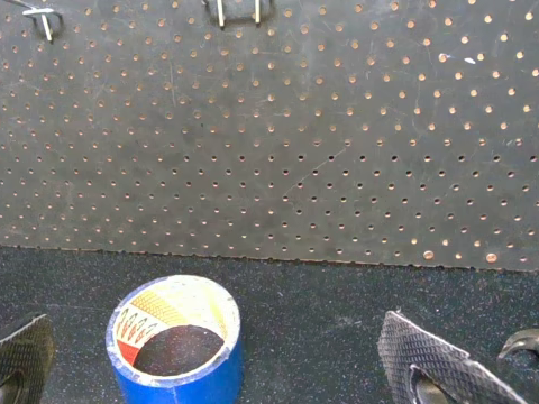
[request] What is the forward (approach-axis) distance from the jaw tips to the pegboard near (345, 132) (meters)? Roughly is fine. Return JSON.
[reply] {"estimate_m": 0.23}
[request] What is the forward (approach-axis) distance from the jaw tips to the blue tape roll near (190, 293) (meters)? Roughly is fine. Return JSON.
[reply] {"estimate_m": 0.13}
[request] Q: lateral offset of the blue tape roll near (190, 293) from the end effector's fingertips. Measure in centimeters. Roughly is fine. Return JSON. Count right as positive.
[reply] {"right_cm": -2}
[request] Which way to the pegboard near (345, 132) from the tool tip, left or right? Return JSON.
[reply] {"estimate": "right"}
